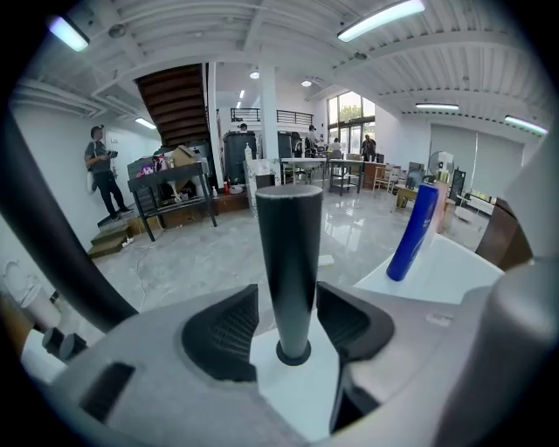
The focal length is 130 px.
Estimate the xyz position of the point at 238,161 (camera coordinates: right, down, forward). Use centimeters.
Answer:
(-75.5, -103.5, 208.2)

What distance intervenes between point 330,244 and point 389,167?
16.448 feet

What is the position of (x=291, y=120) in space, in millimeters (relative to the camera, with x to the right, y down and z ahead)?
(435, -5301, 5956)

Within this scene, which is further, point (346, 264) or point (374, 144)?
point (374, 144)

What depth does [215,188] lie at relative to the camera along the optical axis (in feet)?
6.917

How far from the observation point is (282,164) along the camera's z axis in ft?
7.890

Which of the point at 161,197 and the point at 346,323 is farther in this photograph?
the point at 161,197

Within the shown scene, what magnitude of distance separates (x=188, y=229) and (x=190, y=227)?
55 mm

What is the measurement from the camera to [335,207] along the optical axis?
85.39 inches

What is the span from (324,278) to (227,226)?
1.346 meters

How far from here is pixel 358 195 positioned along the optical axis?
283.2 centimetres

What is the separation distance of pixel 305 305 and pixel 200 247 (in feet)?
4.950

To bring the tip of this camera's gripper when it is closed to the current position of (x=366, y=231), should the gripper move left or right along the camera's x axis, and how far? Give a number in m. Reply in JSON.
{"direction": "right", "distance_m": 0.986}

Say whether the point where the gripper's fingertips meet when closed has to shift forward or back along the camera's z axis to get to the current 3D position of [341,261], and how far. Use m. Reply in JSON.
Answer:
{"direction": "forward", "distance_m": 0.921}

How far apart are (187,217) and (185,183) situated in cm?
53.2

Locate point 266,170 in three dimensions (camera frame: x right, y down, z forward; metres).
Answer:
(-0.219, -0.688, 1.713)

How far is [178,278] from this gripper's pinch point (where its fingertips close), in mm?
1238

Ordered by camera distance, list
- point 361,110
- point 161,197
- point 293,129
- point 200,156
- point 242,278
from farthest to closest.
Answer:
point 293,129, point 361,110, point 200,156, point 161,197, point 242,278

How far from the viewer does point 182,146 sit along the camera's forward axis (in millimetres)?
1585

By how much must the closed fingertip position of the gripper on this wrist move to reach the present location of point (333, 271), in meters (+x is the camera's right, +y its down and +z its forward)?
(0.376, 0.335, 0.828)

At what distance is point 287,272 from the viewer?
0.212 feet

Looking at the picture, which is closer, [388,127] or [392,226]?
[392,226]

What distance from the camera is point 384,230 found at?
141.4 centimetres

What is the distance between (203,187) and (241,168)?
901 mm

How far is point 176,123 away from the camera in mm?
2172

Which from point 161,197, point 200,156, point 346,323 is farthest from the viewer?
point 200,156

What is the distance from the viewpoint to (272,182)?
181.3 cm
